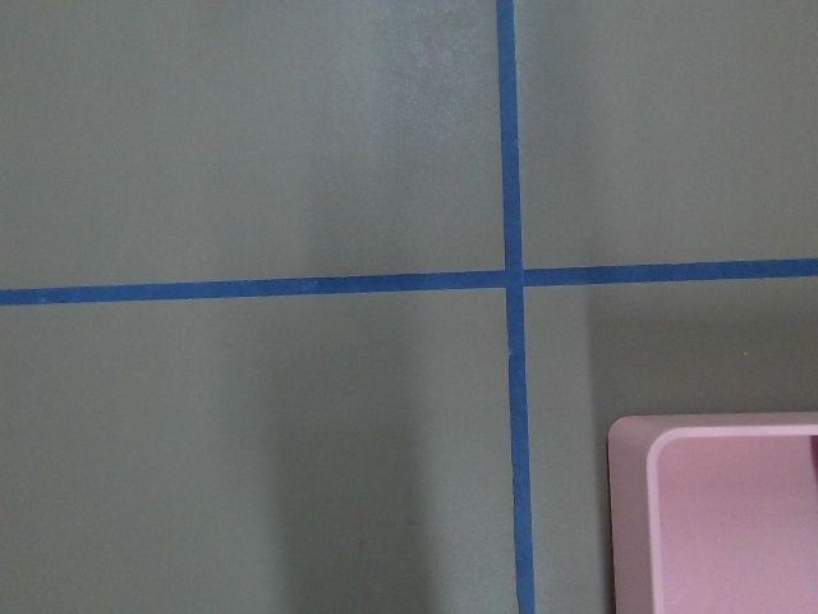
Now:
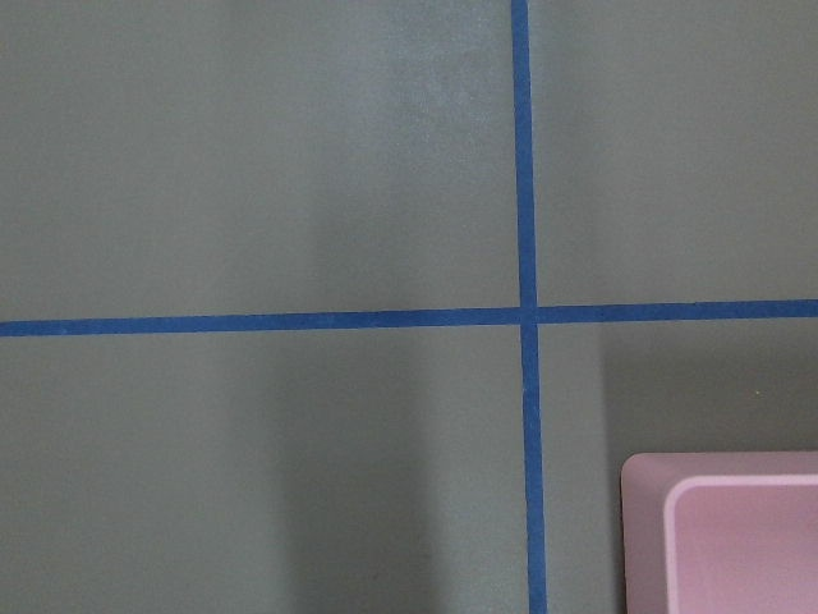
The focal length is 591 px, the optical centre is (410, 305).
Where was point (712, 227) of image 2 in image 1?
[700, 186]
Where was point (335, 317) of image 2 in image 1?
[318, 283]
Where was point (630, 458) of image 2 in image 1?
[616, 422]
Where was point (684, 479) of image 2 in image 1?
[668, 430]
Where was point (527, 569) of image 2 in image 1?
[513, 535]
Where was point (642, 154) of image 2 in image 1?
[629, 113]
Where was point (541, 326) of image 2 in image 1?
[526, 289]
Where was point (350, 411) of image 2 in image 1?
[334, 377]
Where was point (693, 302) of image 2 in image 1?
[681, 263]
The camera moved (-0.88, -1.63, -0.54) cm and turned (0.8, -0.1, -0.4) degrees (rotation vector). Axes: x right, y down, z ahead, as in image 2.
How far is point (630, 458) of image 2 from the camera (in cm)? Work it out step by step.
Same point in image 1: (616, 422)
Lens distortion: small
Without the rotation = (616, 422) rotated by (-0.8, 0.1, 0.4) degrees = (617, 432)
Disparity in y = 432 - 458 = -26 px
Pixels from centre = 432 - 305 = 127 px
Depth = (focal length * move down - pixels from centre * move ahead) / disparity = (591 * (-1.63) - 127 * (-0.54)) / (-26) = (-963.33 - (-68.58)) / (-26) = -894.75 / (-26) = 34.4 cm
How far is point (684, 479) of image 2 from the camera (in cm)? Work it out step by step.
Same point in image 1: (668, 430)
Lens distortion: small
Without the rotation = (668, 430) rotated by (-0.8, 0.1, 0.4) degrees = (669, 441)
Disparity in y = 441 - 479 = -38 px
Pixels from centre = 441 - 305 = 136 px
Depth = (focal length * move down - pixels from centre * move ahead) / disparity = (591 * (-1.63) - 136 * (-0.54)) / (-38) = (-963.33 - (-73.44)) / (-38) = -889.89 / (-38) = 23.4 cm
